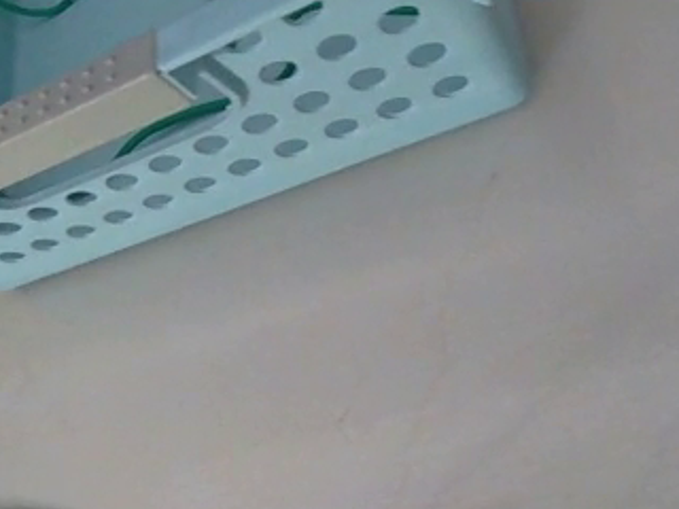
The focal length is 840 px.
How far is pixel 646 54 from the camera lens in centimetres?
20.6

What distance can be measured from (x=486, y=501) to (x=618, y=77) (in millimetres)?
105

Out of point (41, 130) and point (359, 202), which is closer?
point (41, 130)

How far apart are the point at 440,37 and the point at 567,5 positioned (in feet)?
0.186

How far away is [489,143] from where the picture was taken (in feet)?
0.714

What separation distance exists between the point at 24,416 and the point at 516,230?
16.7 centimetres

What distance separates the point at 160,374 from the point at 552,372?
0.114m

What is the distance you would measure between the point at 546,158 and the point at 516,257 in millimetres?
26

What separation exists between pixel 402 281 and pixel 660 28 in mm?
87

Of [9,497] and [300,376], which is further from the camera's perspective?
[9,497]

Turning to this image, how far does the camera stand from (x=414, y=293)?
0.213m

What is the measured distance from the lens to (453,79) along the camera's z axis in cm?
19.9

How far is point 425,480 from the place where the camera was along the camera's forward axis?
0.638 ft

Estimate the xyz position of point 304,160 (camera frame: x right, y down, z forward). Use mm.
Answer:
(-10, -25, 222)

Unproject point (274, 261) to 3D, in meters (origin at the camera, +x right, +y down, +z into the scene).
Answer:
(-0.019, 0.002, 0.237)

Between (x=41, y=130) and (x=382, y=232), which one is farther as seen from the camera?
(x=382, y=232)

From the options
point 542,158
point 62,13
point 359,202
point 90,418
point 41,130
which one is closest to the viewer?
point 41,130

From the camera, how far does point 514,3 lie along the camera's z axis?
225 millimetres

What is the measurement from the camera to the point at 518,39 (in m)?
0.215

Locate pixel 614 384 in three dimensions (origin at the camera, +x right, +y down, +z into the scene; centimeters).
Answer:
(5.9, 2.8, 18.2)

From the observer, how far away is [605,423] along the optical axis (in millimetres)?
181

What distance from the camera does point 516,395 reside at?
0.192 m

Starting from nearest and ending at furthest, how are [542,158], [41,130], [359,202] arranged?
1. [41,130]
2. [542,158]
3. [359,202]
